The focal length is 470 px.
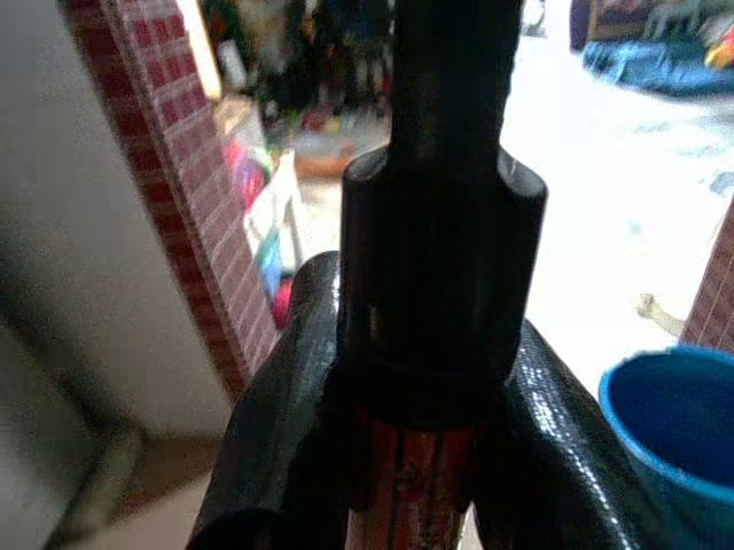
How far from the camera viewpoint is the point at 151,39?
62.4cm

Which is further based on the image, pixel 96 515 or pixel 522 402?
pixel 96 515

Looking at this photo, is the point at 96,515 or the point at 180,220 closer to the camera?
the point at 180,220

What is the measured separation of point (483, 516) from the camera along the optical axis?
2.60 inches

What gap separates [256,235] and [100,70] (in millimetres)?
504

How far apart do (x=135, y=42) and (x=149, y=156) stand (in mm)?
141

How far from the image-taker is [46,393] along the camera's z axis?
0.824m

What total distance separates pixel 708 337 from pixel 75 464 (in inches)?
48.06

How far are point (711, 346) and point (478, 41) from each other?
1.046 metres

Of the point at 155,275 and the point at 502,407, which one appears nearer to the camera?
the point at 502,407

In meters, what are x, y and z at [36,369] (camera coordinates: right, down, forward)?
(-0.586, 0.168, 0.812)

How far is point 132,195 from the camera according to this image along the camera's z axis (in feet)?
2.223

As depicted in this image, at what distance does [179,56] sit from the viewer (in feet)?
2.274

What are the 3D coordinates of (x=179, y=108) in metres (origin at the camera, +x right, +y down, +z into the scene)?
(-0.282, -0.245, 0.685)

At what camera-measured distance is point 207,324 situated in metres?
0.808

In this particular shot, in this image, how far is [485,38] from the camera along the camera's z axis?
0.053 metres

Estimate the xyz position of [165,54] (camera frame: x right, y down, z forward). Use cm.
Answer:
(-28.9, -31.0, 65.4)

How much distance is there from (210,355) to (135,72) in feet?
1.598

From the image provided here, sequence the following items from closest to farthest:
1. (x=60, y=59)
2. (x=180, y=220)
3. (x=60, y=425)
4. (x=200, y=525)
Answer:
(x=200, y=525), (x=60, y=59), (x=180, y=220), (x=60, y=425)

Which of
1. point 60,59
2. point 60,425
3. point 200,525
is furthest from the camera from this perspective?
point 60,425

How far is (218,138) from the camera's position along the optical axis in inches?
31.86

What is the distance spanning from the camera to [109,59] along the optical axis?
1.847ft
